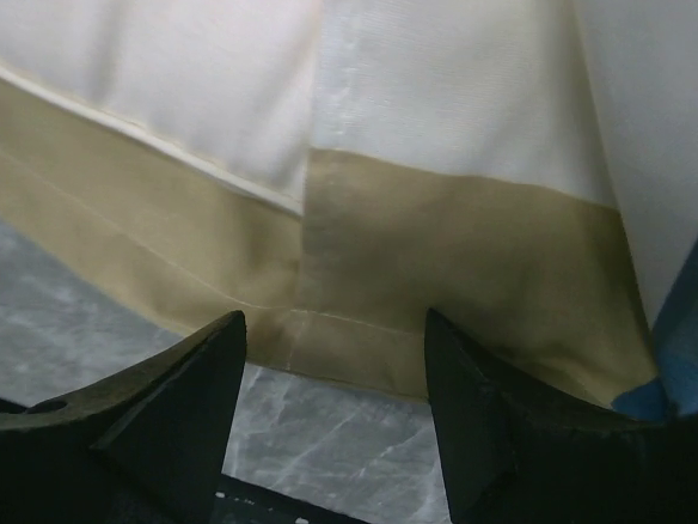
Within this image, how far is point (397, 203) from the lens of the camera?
6.22 inches

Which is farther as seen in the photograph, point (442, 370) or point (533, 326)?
point (533, 326)

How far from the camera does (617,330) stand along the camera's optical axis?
15.4 centimetres

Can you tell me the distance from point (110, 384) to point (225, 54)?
0.367ft

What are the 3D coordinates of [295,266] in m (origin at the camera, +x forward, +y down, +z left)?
(0.172, 0.002, 0.019)

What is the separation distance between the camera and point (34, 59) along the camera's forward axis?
15.7 centimetres

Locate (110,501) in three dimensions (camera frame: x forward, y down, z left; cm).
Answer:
(6.8, 3.5, 3.5)

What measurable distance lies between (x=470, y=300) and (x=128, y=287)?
12.9 centimetres

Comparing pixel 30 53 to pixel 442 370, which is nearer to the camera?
pixel 442 370

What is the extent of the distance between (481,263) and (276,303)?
2.95 inches

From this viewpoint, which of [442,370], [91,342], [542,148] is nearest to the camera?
[442,370]

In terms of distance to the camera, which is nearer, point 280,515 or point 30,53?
point 30,53

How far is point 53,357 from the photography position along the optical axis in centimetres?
19.0

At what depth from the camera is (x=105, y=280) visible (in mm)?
181

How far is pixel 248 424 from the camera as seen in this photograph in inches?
7.86

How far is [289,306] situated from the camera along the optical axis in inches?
6.91

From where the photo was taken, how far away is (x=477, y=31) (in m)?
0.140

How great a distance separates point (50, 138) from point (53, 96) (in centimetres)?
1.5

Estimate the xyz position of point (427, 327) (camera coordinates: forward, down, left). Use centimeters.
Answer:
(15.4, 2.1, -2.6)

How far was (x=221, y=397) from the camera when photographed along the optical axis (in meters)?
0.122

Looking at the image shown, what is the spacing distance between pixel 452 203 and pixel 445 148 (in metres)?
0.018

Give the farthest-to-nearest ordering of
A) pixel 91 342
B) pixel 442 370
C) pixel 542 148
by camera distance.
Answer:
pixel 91 342 → pixel 542 148 → pixel 442 370

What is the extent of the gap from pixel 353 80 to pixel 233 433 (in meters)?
0.150
